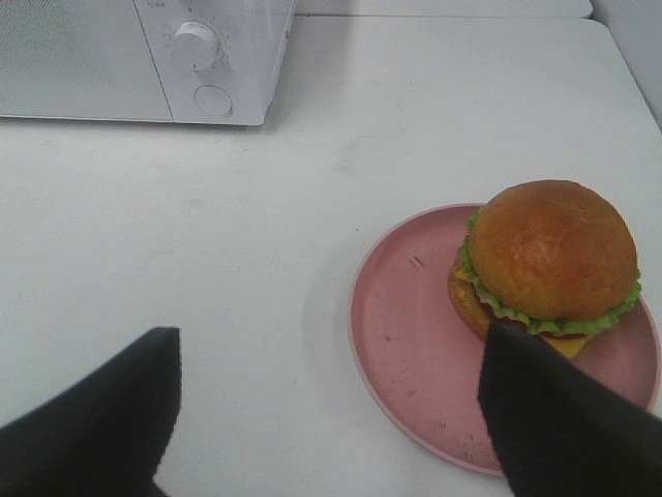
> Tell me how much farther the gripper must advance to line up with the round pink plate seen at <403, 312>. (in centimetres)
24.8 centimeters
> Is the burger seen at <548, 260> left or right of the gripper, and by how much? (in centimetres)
right 13.3 centimeters
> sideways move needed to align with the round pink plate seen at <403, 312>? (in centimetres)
right 6.1 centimeters
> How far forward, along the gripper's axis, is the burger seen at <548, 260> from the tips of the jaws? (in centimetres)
17.8 centimeters
